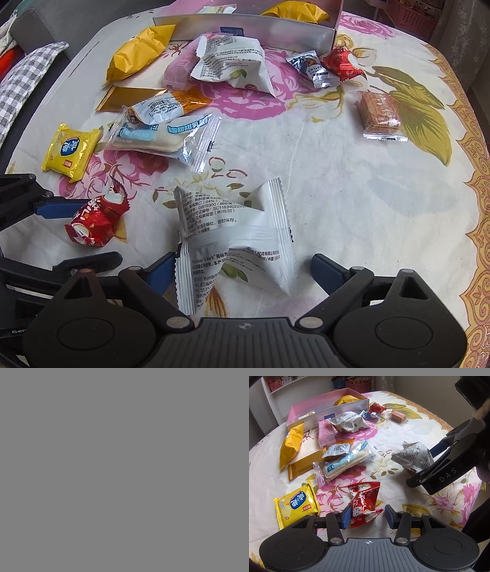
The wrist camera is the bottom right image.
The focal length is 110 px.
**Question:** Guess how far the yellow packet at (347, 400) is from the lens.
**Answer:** Looks like 26.2 centimeters.

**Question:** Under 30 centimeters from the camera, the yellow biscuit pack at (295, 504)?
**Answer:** Yes.

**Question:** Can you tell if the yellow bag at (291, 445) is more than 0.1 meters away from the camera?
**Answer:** Yes.

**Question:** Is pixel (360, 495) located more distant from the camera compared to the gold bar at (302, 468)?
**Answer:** No.

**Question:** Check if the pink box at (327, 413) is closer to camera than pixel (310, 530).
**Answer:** No.

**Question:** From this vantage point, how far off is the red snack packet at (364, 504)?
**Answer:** Around 13.4 centimeters.

